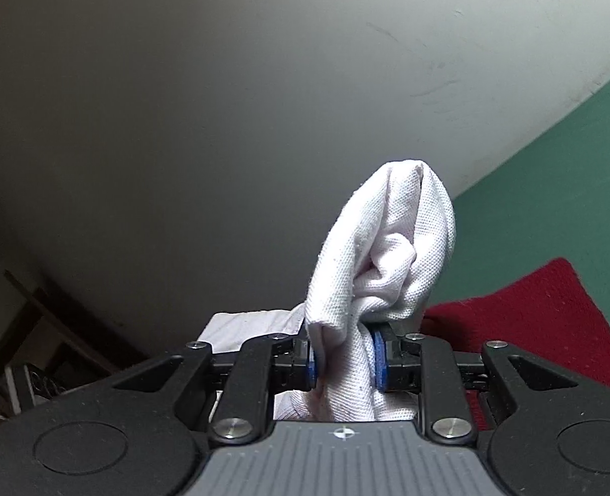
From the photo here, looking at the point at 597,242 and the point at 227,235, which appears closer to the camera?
the point at 597,242

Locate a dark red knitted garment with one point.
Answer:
(542,318)

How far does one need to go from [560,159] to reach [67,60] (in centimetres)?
83.7

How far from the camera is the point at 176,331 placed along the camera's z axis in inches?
49.81

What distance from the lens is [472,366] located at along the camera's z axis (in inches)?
3.14

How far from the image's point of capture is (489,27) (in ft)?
1.035

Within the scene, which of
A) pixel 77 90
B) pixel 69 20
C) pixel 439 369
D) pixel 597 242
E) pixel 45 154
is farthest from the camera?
pixel 45 154

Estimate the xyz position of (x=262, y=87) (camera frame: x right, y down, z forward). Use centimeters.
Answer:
(-6.5, -22.7, 48.3)

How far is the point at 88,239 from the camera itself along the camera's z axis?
1.068 m

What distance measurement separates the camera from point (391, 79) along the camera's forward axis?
40.8 cm

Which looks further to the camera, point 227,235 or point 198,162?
point 227,235

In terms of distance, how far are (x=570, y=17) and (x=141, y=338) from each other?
5.792 feet

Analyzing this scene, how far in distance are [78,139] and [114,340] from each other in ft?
4.235

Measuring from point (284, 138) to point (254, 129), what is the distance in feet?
0.168

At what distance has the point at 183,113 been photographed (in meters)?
0.567

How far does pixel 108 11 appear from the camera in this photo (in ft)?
1.496

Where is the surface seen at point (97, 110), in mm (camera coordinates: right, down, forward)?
(-442, -272, 636)

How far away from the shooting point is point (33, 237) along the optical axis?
4.321 feet
